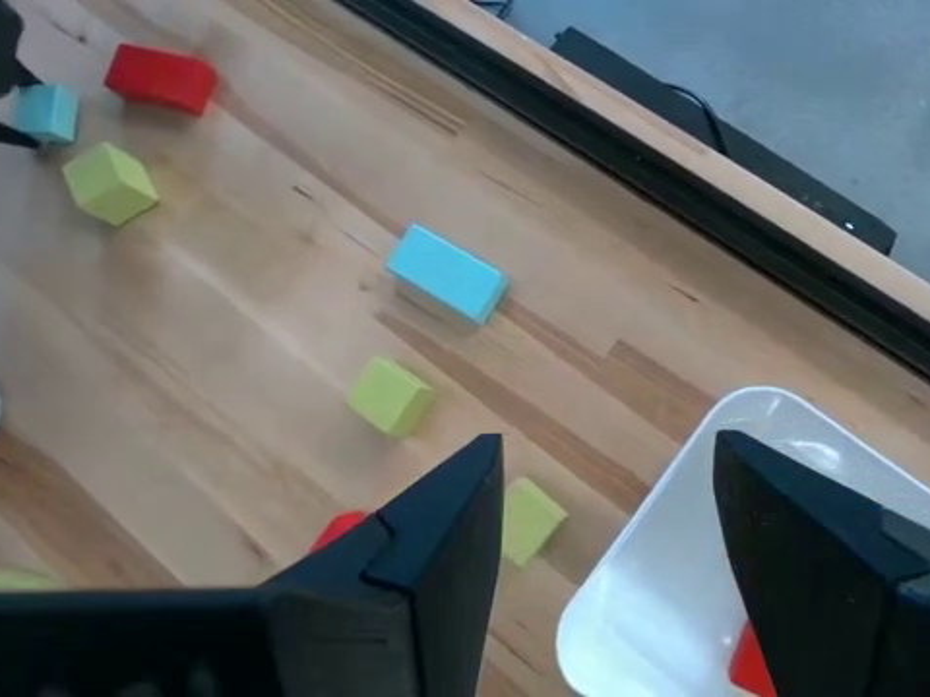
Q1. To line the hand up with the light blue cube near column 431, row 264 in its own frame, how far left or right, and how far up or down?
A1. Aligning the claw with the light blue cube near column 431, row 264 in the tool frame takes 80 mm left and 22 mm down.

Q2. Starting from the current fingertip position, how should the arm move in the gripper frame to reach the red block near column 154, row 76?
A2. Should be 264 mm left, 79 mm up and 328 mm forward.

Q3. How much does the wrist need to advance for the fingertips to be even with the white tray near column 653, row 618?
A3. The white tray near column 653, row 618 is 150 mm ahead.

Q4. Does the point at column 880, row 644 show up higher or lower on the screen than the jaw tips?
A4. In the photo, the point at column 880, row 644 appears lower than the jaw tips.

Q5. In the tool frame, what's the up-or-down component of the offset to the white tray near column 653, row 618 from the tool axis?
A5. It's 181 mm down.

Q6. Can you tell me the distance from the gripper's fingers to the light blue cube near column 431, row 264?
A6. Roughly 258 mm.

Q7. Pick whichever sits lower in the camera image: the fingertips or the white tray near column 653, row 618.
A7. The white tray near column 653, row 618 is lower in the camera image.

